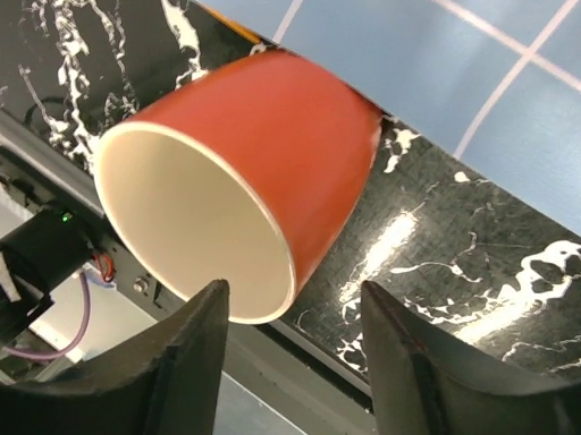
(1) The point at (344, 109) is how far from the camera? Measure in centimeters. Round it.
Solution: 16 cm
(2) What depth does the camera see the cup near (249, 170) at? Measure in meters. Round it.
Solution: 0.12 m
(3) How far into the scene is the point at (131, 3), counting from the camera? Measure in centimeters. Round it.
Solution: 24 cm
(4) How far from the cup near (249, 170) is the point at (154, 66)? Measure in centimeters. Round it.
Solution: 17 cm
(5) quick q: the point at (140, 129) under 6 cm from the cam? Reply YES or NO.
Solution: NO
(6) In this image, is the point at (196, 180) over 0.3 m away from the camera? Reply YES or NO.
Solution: NO
